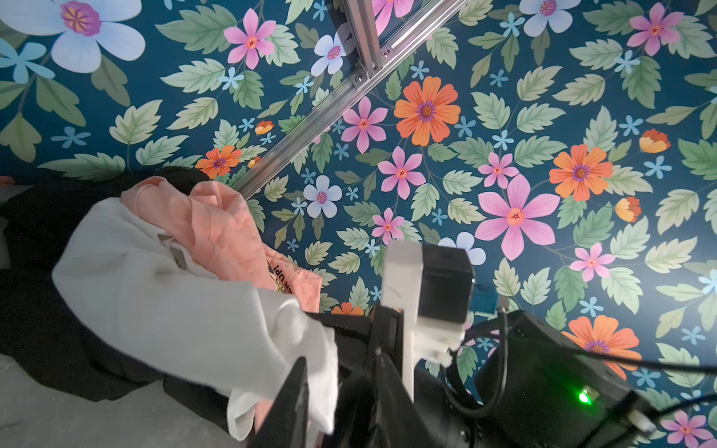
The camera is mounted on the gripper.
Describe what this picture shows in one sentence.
A wrist or gripper camera view of white, peach and black fabric bunched together on the left, with dark robot hardware with cables and a green light at the lower right, a metal rail, and a dark blue floral backdrop.
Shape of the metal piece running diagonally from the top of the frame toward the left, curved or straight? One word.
Straight
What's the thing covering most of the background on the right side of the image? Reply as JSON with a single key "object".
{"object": "floral-patterned wallpaper or backdrop"}
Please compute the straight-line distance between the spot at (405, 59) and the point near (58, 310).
58.1 cm
